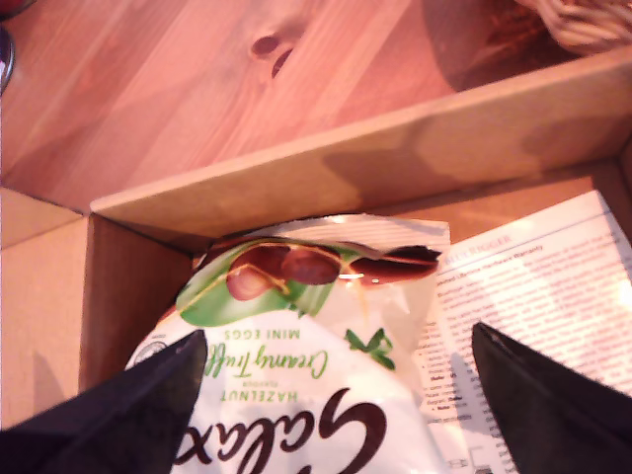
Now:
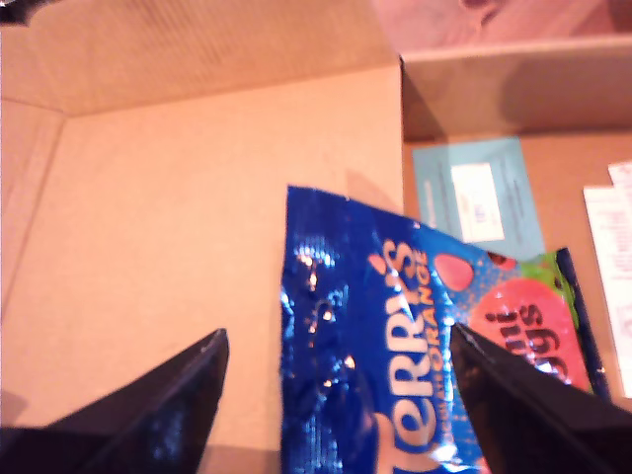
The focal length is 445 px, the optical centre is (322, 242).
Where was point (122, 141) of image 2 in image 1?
out of view
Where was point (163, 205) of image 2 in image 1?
out of view
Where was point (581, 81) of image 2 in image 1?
[313, 178]
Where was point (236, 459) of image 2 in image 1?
out of view
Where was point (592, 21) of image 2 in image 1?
[403, 38]
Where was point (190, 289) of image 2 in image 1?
out of view
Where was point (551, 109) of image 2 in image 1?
[313, 201]
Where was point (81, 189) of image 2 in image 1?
out of view
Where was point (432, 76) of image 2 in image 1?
[133, 210]
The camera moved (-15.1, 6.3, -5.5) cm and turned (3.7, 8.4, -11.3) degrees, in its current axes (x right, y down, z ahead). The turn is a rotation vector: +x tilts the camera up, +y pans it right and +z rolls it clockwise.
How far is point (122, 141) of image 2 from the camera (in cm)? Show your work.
In image 1: out of view, so can't triangulate
Estimated depth ~ 24.9 cm
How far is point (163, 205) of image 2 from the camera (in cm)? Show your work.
In image 1: out of view, so can't triangulate
Estimated depth ~ 22.5 cm
